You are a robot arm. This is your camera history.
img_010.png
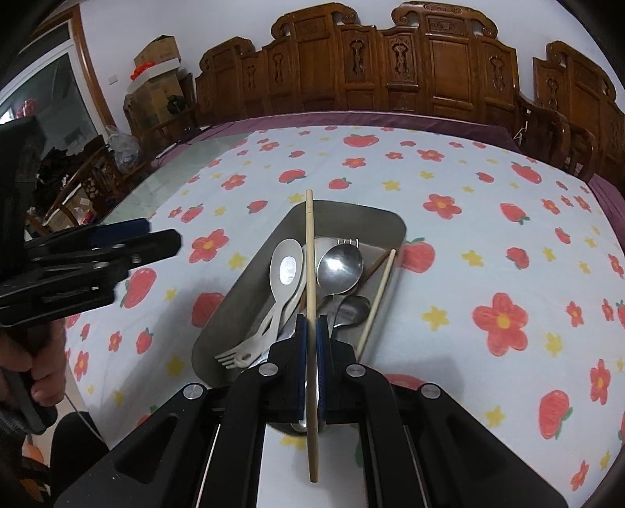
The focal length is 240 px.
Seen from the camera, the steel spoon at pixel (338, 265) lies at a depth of 21.4 cm.
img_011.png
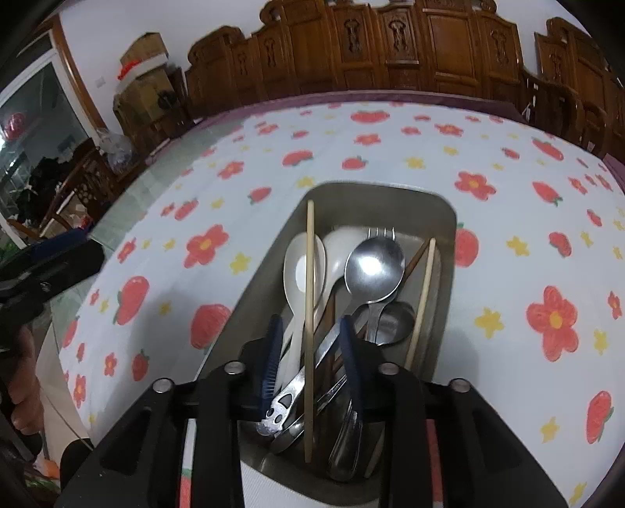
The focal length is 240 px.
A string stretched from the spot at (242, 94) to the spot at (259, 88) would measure 14.6 cm.
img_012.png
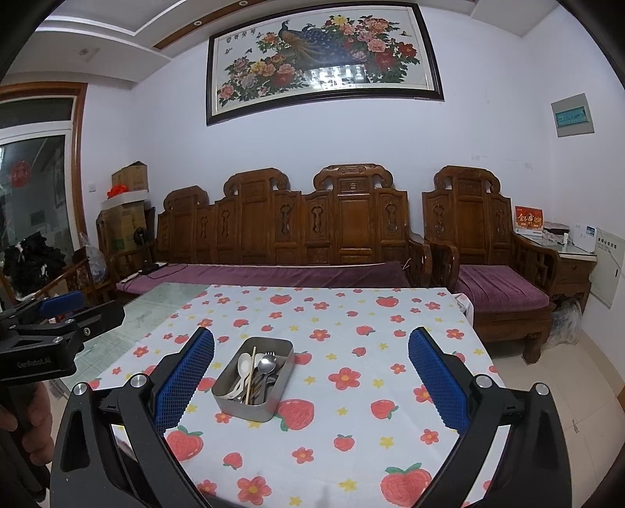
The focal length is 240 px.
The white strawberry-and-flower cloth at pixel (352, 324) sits 68.4 cm from the camera.
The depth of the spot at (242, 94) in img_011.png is 119.9 cm.
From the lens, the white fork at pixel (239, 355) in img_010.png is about 19.5 cm away.
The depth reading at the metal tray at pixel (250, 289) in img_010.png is 21.9 cm.
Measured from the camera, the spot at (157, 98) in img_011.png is 118.7 cm away.
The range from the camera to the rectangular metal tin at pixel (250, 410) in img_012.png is 36.1 cm.
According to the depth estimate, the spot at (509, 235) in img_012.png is 122.5 cm from the camera.
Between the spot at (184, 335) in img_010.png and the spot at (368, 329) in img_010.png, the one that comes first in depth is the spot at (368, 329) in img_010.png.
